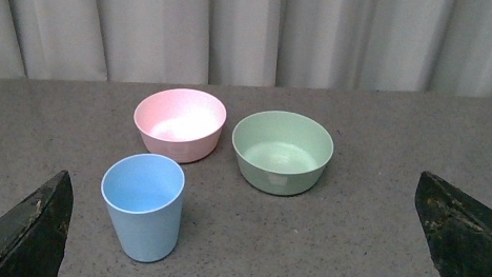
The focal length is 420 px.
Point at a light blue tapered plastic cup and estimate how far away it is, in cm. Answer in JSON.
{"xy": [143, 185], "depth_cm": 42.9}
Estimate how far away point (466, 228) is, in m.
0.082
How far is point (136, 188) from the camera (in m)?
0.426
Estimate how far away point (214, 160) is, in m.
0.534
